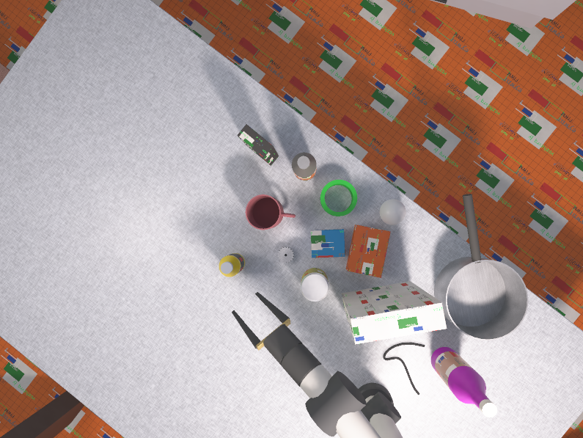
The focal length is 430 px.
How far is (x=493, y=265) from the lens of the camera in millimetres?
1145

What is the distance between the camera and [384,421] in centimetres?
102.6

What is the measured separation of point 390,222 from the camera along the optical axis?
3.698 ft

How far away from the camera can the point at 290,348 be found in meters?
0.883

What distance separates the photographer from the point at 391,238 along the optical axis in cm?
117.9

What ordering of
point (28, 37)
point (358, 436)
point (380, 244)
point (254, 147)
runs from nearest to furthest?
point (358, 436)
point (254, 147)
point (380, 244)
point (28, 37)

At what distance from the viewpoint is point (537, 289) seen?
5.811 ft

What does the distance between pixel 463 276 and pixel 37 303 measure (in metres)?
1.211

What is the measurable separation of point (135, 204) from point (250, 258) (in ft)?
1.196

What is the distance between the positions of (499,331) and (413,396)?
29.7 centimetres

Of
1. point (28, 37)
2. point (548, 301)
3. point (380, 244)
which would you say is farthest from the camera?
point (28, 37)

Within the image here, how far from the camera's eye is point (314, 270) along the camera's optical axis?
1128 millimetres

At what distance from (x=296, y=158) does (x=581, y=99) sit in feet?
4.641

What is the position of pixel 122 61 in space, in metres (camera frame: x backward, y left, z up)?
(-1.217, 0.481, 0.448)

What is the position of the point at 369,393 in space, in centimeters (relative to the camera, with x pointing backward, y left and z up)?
(-115.0, -21.0, -47.1)

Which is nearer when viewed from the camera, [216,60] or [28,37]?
[216,60]

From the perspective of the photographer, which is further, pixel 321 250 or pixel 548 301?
pixel 548 301

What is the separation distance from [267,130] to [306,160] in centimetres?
22.5

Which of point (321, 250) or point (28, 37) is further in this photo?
point (28, 37)

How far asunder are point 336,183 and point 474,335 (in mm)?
523

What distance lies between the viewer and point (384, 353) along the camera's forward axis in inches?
46.33

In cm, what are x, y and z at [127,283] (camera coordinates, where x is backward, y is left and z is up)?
(-122.0, 46.8, -18.4)

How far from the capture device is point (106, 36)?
122.0 cm
